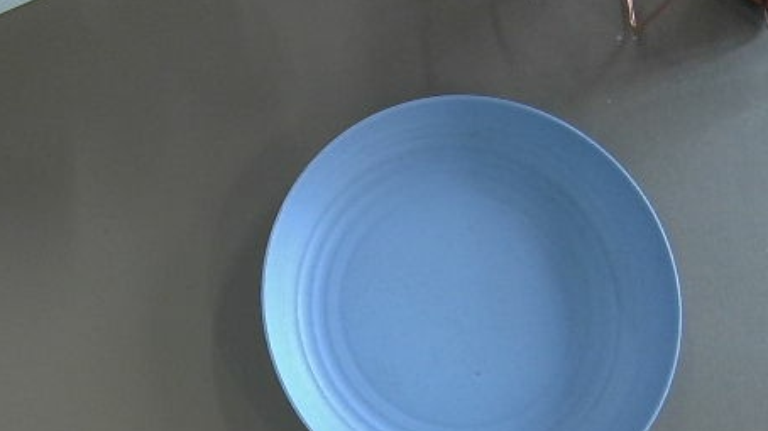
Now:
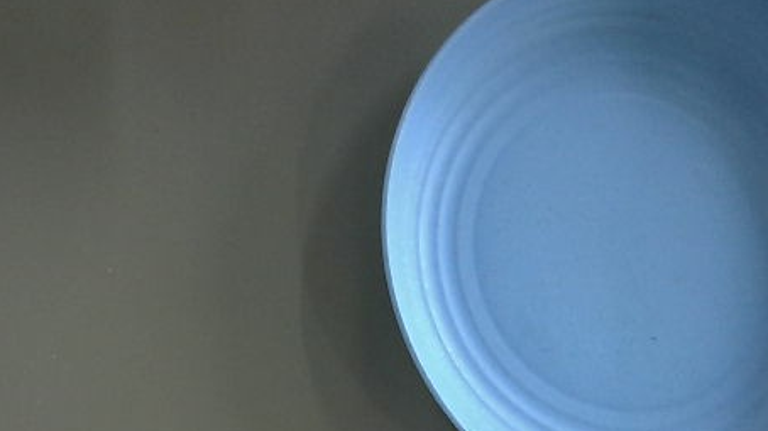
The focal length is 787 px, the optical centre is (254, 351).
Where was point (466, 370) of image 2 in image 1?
[332, 400]
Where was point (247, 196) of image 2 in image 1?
[173, 277]
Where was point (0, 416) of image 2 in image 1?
out of view
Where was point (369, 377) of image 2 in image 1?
[265, 407]
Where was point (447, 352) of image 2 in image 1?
[318, 387]
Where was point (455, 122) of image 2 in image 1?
[323, 219]
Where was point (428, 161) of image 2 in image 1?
[302, 249]
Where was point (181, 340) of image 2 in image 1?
[125, 383]
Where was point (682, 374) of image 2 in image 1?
[502, 399]
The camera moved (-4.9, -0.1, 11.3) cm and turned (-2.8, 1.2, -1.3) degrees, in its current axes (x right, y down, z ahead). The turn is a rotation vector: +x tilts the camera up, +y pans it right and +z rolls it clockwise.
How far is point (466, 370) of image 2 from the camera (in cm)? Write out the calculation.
Match in image 1: (332, 400)
Lens distortion: small
With the camera's turn undone = (332, 400) rotated by (2.8, -1.2, 1.3) degrees = (315, 363)
Disparity in x = 315 - 466 = -151 px
Pixels from centre = 315 - 254 = 61 px
Depth = (focal length · move right - pixels from centre · move ahead) / disparity = (787 · (-4.9) - 61 · 11.3) / (-151) = (-3856.3 - 689.3) / (-151) = -4545.6 / (-151) = 30.1 cm
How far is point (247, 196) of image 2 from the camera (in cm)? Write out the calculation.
Match in image 1: (173, 277)
Lens distortion: small
With the camera's turn undone = (173, 277) rotated by (2.8, -1.2, 1.3) degrees = (158, 236)
Disparity in x = 158 - 247 = -89 px
Pixels from centre = 158 - 254 = -96 px
Depth = (focal length · move right - pixels from centre · move ahead) / disparity = (787 · (-4.9) - (-96) · 11.3) / (-89) = (-3856.3 - (-1084.8)) / (-89) = -2771.5 / (-89) = 31.1 cm
